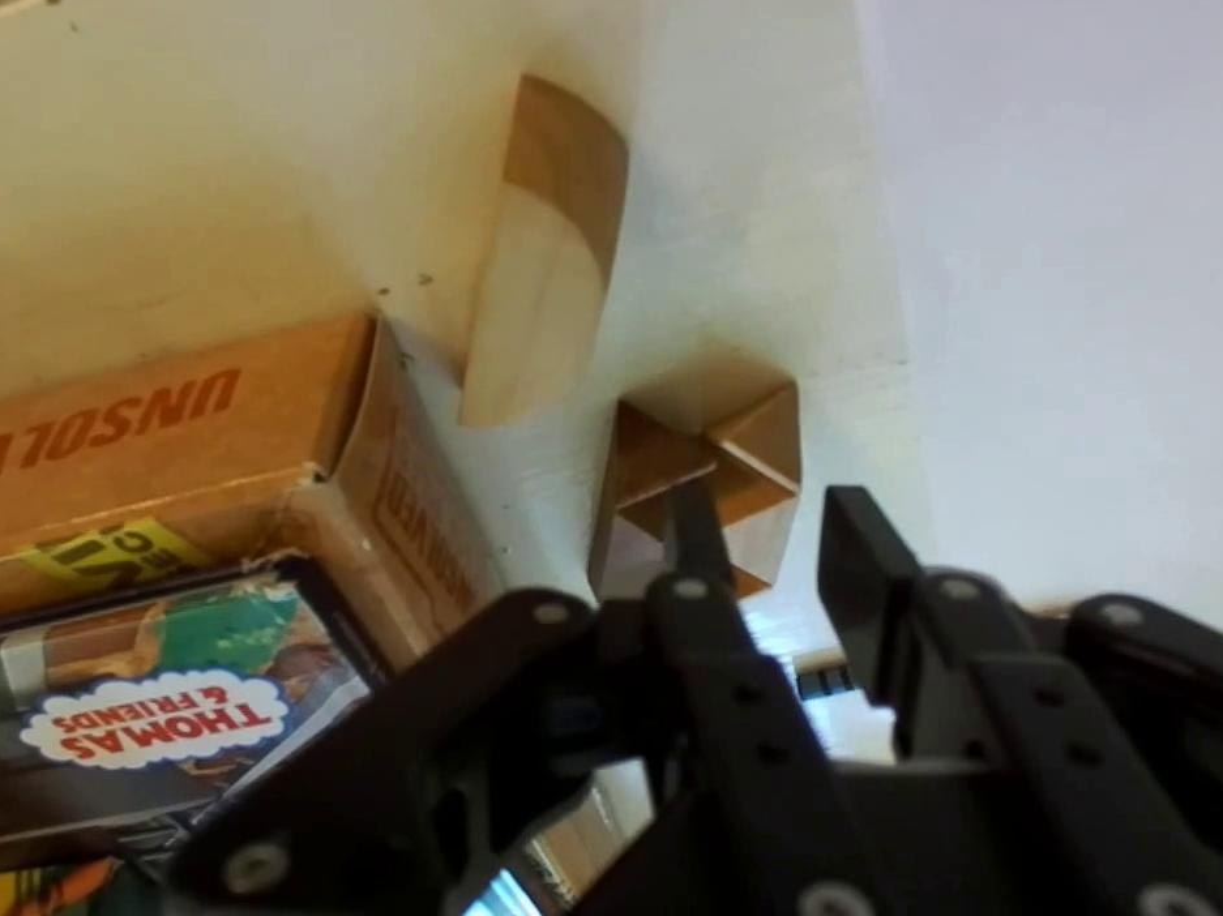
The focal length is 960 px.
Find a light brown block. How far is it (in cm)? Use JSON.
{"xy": [544, 264], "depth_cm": 17.5}
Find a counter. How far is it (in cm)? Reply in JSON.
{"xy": [753, 264], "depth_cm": 20.0}
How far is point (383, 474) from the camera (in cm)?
18.4
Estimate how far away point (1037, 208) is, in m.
0.194
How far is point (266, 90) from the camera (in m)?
0.173
